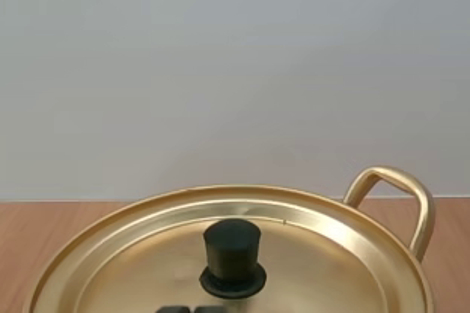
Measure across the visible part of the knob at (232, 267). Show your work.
Actual size ≈ 3.2 cm
Edge pixels: (232, 218), (232, 298)
Size in the image = 298 − 218 = 80 px
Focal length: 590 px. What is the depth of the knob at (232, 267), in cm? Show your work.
Distance = focal length × actual size / size in the image = 590 × 3.2 / 80 = 23.6 cm
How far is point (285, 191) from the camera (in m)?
0.311
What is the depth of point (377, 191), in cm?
44.1
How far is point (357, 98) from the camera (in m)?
0.403
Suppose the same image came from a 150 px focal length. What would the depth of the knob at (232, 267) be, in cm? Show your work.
Distance = focal length × actual size / size in the image = 150 × 3.2 / 80 = 6.0 cm
